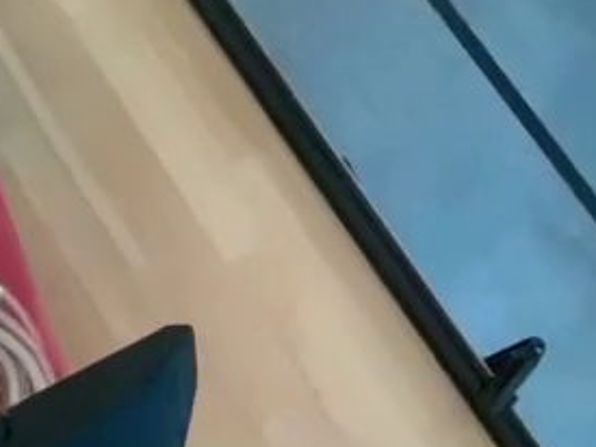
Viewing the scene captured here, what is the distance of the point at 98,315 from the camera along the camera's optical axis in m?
0.464

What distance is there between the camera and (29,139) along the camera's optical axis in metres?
0.497

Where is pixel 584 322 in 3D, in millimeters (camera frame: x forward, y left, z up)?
(1708, -723, -248)

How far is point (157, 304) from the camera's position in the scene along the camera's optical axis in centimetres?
48.0

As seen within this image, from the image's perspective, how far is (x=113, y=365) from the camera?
3.56 inches

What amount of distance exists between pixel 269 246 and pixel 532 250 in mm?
1367

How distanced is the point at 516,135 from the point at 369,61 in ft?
1.508

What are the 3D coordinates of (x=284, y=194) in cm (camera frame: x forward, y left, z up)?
(54.8, 0.8, 2.2)

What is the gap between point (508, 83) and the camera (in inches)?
77.39

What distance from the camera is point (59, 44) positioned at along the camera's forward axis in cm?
53.4

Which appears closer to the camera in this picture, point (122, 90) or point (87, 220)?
point (87, 220)

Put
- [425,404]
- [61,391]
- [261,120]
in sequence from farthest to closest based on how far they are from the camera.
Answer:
[261,120] > [425,404] > [61,391]

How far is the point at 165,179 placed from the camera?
520mm

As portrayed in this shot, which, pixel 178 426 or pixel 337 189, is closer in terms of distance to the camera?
pixel 178 426

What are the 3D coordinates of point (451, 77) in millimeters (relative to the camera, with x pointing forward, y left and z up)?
(1895, -423, 399)

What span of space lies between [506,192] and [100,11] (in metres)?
1.421

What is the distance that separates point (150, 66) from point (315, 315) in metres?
0.229

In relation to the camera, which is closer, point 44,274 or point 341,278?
point 44,274

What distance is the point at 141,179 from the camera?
1.685 ft

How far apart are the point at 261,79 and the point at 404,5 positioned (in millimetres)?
1492

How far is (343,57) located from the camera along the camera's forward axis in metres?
1.785

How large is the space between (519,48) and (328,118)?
73.7 cm

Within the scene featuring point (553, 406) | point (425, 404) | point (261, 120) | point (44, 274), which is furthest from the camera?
point (553, 406)
